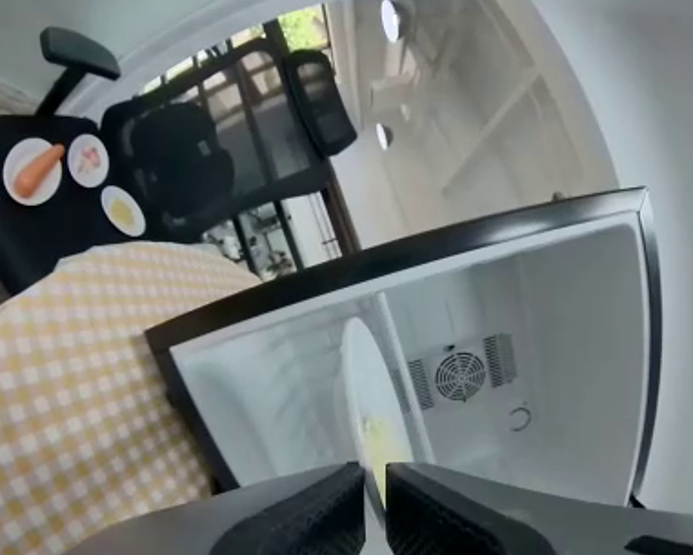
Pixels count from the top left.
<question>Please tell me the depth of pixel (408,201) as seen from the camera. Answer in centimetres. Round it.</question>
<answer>400 cm</answer>
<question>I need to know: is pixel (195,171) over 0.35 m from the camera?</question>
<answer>yes</answer>
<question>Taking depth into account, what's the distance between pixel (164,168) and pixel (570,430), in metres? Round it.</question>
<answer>1.11 m</answer>
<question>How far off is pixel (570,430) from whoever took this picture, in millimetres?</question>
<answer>288 mm</answer>
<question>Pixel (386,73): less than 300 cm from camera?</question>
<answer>no</answer>
